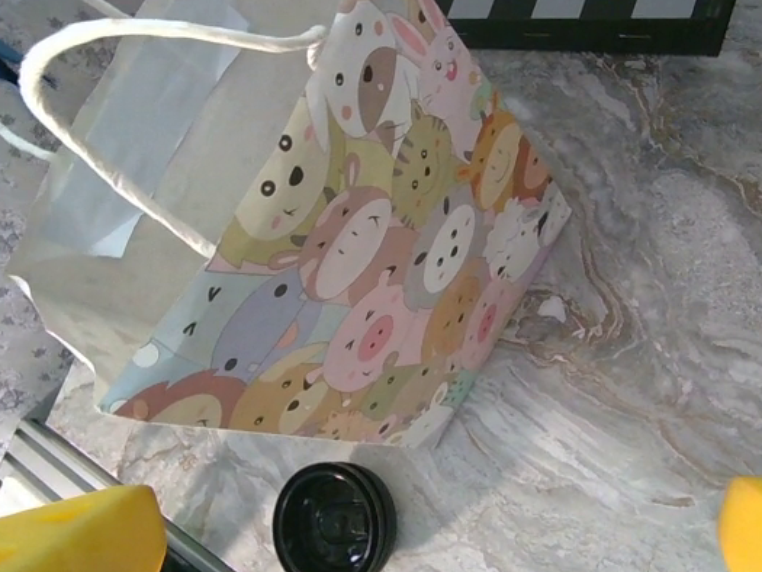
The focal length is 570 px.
the gift bag near <344, 233> left/right of gripper	left
tool tip to the gift bag near <344, 233> along axis (m)	0.154
